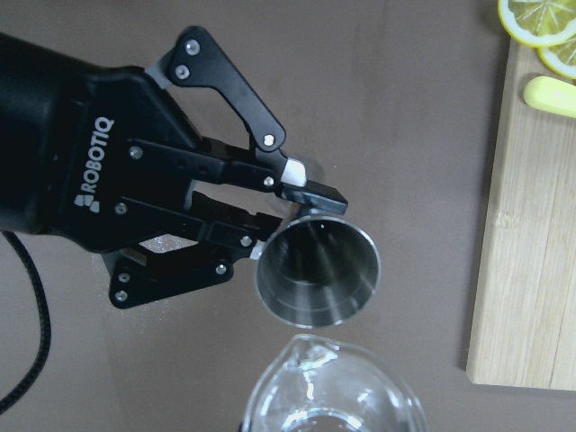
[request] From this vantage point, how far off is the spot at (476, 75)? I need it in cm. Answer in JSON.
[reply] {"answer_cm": 31.6}
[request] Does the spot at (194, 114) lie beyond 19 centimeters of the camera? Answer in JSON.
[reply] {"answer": true}
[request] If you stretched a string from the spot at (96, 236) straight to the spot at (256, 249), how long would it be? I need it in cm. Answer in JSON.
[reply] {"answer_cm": 7.1}
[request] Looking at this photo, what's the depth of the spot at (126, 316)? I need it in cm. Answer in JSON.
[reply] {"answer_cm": 38.5}
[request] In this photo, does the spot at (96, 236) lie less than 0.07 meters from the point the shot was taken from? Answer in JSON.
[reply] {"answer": false}
